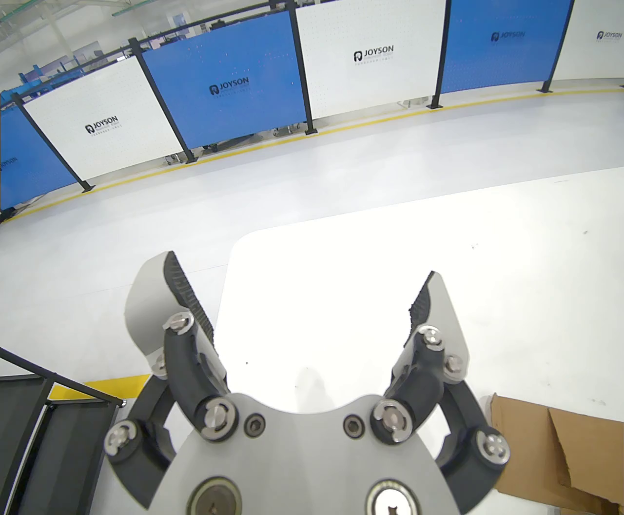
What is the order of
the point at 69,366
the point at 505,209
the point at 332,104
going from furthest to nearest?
the point at 332,104 → the point at 69,366 → the point at 505,209

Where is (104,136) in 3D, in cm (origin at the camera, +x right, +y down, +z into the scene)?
(-202.2, -129.4, 222.5)

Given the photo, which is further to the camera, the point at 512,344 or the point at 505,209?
the point at 505,209

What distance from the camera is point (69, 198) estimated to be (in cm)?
252.3

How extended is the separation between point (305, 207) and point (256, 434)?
5.348ft

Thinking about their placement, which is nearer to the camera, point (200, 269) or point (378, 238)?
point (378, 238)

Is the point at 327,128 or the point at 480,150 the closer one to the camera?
the point at 480,150

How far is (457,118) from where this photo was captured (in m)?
2.24

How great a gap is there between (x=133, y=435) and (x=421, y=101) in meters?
3.26

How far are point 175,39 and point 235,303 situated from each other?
105.64 inches

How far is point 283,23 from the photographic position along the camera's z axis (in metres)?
1.84

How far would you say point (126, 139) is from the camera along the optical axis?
2.29 metres

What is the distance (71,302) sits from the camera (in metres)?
1.41

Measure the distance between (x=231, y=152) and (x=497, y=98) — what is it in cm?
308.5

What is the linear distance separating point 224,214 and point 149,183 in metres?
1.30

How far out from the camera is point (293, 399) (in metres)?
0.24

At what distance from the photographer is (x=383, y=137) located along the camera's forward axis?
2183 mm

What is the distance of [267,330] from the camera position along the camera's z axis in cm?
30.5

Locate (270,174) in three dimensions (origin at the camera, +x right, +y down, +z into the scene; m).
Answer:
(-0.290, -0.786, 2.051)

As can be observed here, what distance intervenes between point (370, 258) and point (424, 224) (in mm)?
120

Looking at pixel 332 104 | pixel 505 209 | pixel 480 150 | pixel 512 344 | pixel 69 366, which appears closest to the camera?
pixel 512 344

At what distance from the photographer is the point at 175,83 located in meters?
2.04

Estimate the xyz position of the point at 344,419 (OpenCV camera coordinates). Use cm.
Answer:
(1.1, 4.1, 6.1)
